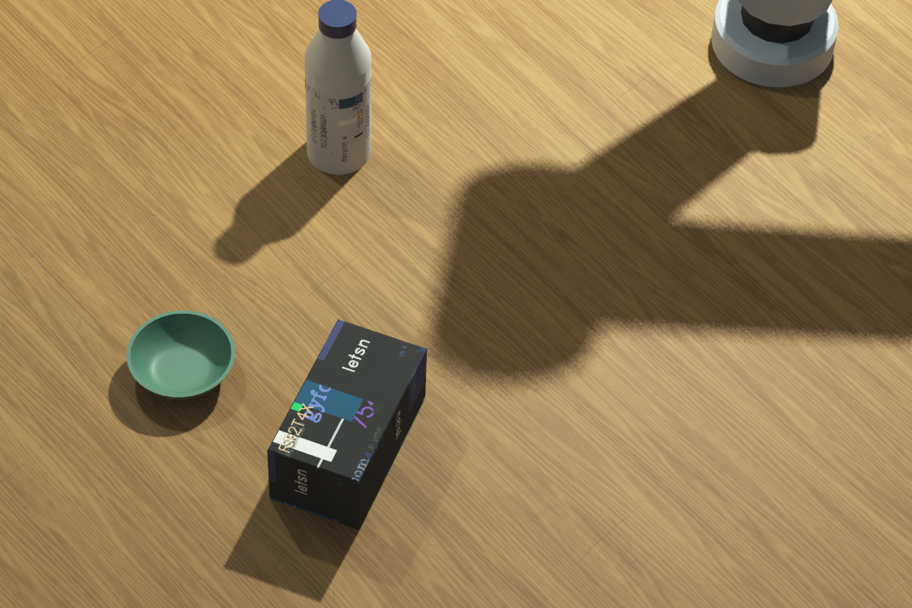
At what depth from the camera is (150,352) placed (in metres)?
1.97

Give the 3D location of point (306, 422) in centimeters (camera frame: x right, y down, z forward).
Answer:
(-11.0, 8.7, 186.3)

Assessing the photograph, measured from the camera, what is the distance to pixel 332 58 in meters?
2.00

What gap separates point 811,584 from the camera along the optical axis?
1.87 m

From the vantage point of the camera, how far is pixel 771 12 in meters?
2.11

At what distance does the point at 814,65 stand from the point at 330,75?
43.0 cm

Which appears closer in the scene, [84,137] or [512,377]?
[512,377]

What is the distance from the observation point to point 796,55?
2.15m

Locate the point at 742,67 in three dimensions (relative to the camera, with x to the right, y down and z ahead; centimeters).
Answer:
(24.2, -20.1, 215.9)

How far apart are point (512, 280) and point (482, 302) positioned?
3.3 cm

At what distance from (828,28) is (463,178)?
13.53 inches

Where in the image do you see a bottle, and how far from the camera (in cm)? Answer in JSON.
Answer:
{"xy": [338, 92], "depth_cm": 201.6}

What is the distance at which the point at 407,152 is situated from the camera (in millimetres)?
2112

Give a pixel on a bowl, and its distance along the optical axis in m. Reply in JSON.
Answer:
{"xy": [180, 354], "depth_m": 1.972}

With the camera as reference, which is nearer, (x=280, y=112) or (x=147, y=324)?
(x=147, y=324)

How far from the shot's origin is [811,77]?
2167mm

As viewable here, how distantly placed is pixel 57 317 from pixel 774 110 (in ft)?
2.06

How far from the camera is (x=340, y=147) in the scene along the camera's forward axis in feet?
6.79
